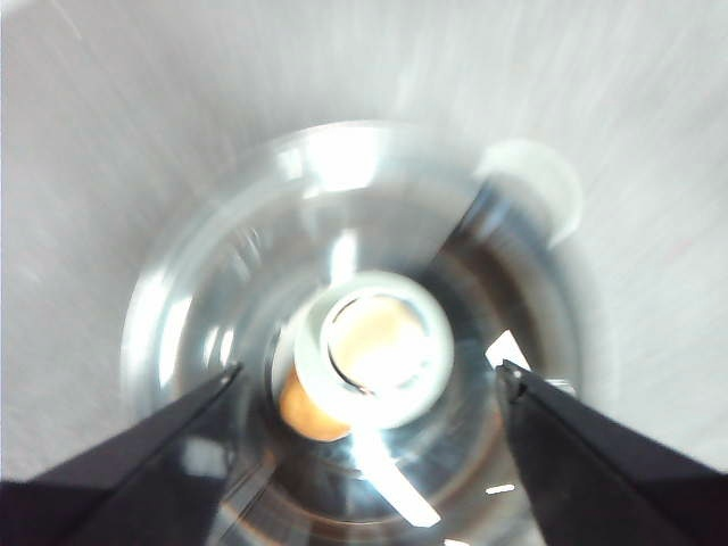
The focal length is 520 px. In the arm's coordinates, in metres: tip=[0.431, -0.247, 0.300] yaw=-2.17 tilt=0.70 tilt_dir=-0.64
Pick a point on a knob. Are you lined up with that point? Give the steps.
Knob: at (371, 363)
Where the gripper would land if lowered straight down: (365, 411)
Gap right in the image ~ 0.002 m
Gap up in the image ~ 0.018 m
Image right, in the arm's axes = (cos(yaw), sin(yaw)) = (cos(-2.17), sin(-2.17)) = (-0.564, -0.826)
Image up, in the arm's axes = (-sin(yaw), cos(yaw)) = (0.826, -0.564)
Move = gap right * image right + gap up * image up = 0.002 * (-0.564, -0.826) + 0.018 * (0.826, -0.564) = (0.014, -0.012) m
Target = tip + move = (0.431, -0.247) + (0.014, -0.012) = (0.445, -0.259) m
Length of the move = sqrt(0.014**2 + (-0.012)**2) = 0.018 m
Lined up (within 0.02 m)? 0.018 < 0.02, so yes
